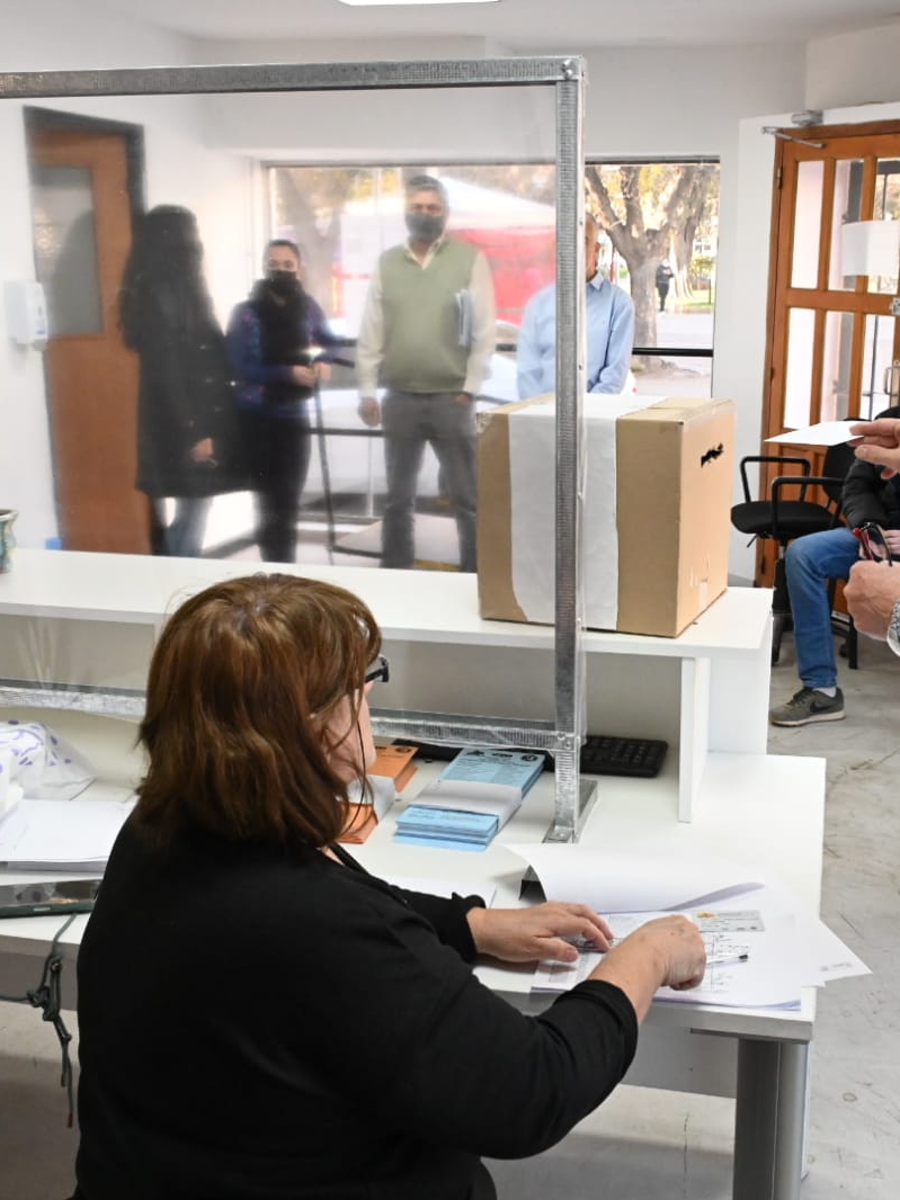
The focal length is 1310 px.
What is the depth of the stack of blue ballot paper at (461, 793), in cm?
192.8
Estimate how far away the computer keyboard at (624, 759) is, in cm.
208.2
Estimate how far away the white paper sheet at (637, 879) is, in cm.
163.0
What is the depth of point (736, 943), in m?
1.48
